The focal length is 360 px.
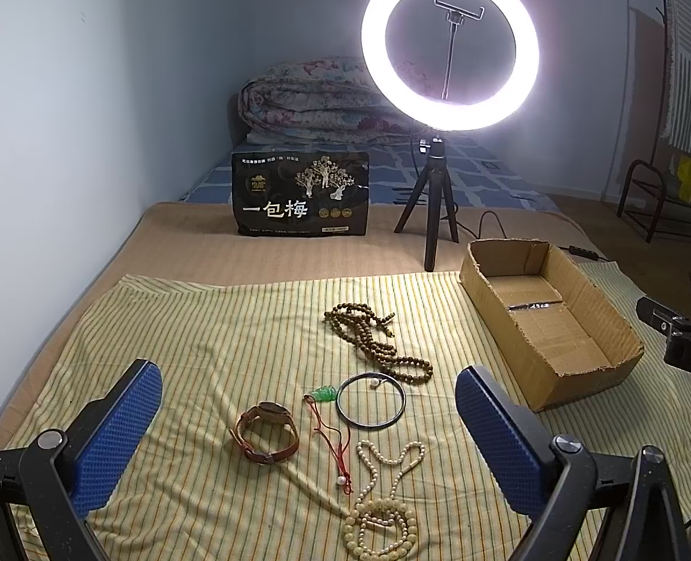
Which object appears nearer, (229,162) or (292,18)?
(229,162)

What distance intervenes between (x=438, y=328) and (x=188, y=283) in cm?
35.4

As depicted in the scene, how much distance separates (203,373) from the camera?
1.194 ft

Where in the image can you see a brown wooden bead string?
(375, 347)

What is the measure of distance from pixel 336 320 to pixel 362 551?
0.277 meters

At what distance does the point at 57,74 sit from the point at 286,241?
1.581ft

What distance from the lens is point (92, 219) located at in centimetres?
48.4

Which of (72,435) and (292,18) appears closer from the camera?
(72,435)

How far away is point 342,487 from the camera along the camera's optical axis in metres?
0.275

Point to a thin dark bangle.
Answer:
[372,400]

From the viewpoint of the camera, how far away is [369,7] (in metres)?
0.385

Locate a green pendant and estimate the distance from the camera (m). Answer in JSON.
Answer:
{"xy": [323, 395], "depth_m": 0.354}

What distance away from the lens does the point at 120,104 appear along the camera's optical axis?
511 mm

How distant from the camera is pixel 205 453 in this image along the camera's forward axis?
0.288 metres

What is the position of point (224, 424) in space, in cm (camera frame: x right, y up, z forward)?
(-11.5, -14.2, 31.6)

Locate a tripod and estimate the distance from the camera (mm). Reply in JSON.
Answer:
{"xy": [438, 188], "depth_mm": 539}

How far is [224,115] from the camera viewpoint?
1.099 metres

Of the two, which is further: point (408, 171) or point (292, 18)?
point (292, 18)

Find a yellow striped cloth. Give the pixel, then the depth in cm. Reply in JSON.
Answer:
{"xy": [200, 339], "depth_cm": 40.2}

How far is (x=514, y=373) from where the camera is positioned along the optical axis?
0.372 meters

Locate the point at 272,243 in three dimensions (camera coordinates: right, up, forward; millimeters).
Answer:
(-124, 63, 605)

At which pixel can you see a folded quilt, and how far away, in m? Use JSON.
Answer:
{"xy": [316, 98], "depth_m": 1.156}

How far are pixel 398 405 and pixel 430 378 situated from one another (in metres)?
0.052
